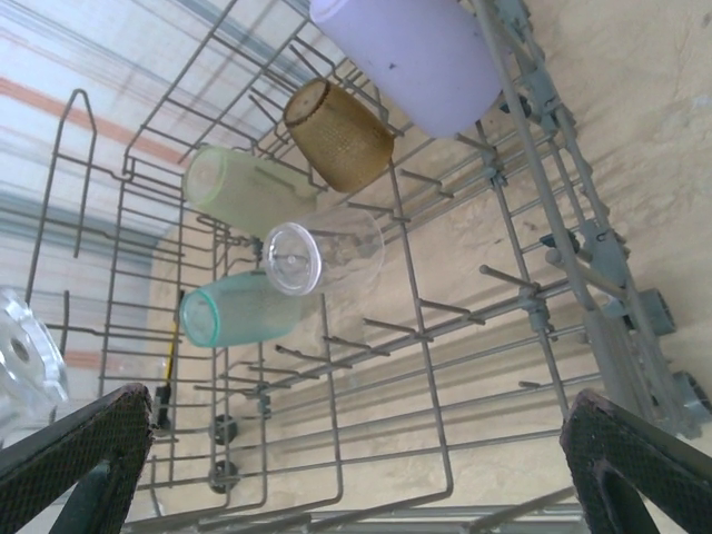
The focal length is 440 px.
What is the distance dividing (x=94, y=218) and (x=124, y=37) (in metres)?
0.445

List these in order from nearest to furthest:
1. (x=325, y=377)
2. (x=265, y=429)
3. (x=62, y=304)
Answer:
(x=325, y=377)
(x=265, y=429)
(x=62, y=304)

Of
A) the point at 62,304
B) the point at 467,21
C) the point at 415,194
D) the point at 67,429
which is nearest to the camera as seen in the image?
the point at 67,429

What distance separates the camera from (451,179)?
0.392 meters

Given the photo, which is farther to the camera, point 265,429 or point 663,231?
point 265,429

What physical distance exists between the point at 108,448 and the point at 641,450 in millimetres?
91

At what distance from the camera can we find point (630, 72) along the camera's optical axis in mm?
300

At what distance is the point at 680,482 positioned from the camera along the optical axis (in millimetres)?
62

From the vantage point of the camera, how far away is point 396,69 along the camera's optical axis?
28.7 cm

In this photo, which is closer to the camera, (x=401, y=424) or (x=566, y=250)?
(x=566, y=250)

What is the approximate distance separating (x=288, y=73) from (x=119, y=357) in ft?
2.031

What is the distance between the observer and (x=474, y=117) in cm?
31.7

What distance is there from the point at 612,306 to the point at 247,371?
0.430 meters

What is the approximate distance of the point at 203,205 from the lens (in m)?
0.396

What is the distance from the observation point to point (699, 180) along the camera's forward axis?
0.258m

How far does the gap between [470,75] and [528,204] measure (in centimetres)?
10.1

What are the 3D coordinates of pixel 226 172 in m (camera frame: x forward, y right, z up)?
(0.384, -0.112, 0.080)

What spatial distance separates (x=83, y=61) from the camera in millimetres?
564

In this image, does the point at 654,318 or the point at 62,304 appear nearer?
the point at 654,318

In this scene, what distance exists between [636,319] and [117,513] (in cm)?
21.3

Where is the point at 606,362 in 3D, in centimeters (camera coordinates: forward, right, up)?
(13.3, 7.7, -3.0)

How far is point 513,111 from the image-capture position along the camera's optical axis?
173 millimetres

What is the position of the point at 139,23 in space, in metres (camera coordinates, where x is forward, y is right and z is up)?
(0.528, -0.260, 0.292)
